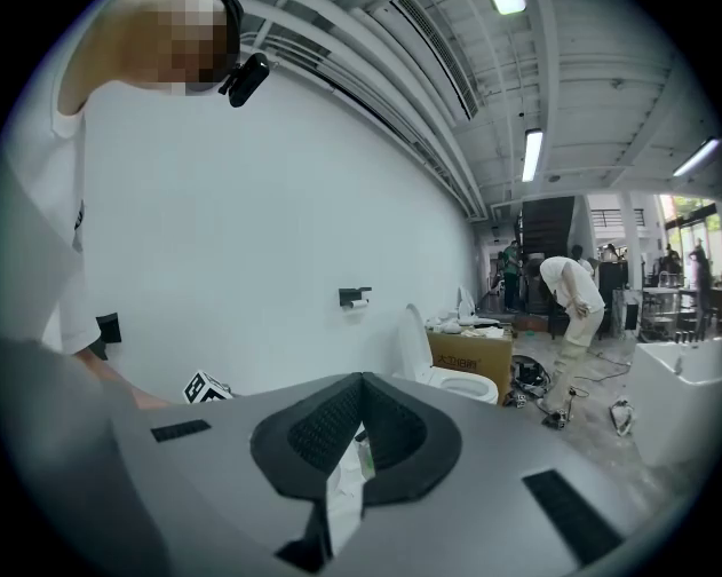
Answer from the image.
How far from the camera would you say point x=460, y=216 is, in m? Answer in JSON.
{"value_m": 3.300}
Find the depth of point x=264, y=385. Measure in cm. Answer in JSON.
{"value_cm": 64.6}
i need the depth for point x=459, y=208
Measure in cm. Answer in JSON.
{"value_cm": 327.5}
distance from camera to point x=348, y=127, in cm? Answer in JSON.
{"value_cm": 102.7}
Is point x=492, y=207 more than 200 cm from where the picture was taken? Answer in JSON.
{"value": true}
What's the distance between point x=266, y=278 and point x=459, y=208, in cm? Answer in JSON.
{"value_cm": 400.4}
